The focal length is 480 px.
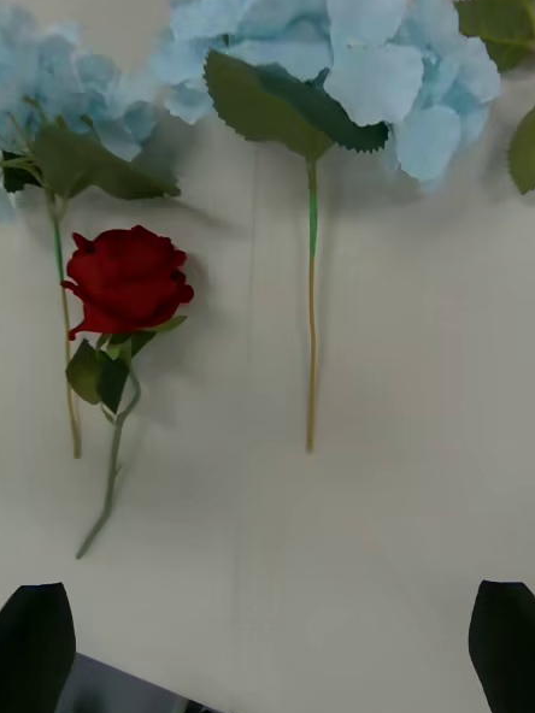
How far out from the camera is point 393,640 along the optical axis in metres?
0.340

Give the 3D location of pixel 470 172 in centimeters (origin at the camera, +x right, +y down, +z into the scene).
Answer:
(11.3, -10.3, 26.6)

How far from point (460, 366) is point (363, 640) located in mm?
219

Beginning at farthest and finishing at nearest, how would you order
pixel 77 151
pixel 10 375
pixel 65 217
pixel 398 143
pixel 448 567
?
pixel 10 375 > pixel 65 217 > pixel 448 567 > pixel 77 151 > pixel 398 143

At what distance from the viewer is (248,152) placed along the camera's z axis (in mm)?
306

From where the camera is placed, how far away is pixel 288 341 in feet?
1.055

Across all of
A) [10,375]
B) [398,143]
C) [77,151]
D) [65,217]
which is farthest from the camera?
[10,375]

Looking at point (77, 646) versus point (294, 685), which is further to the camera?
point (77, 646)

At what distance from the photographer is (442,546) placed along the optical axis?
0.314 m

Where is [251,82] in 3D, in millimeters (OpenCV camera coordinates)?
(-7, -110, 189)

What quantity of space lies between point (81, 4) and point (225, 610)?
18.43 inches

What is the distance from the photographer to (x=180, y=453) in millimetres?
371

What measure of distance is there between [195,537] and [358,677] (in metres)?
0.164

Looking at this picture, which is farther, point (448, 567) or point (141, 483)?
point (141, 483)

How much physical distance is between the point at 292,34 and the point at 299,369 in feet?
0.622

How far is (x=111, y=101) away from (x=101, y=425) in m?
0.243

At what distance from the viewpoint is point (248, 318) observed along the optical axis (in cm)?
32.9

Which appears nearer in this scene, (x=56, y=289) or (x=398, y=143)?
(x=398, y=143)

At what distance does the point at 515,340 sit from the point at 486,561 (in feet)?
0.481

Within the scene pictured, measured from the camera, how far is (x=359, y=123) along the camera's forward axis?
0.197 m

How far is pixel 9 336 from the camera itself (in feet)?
1.343

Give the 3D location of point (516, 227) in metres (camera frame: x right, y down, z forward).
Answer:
(0.138, -0.072, 0.263)

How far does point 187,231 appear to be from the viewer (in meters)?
0.331
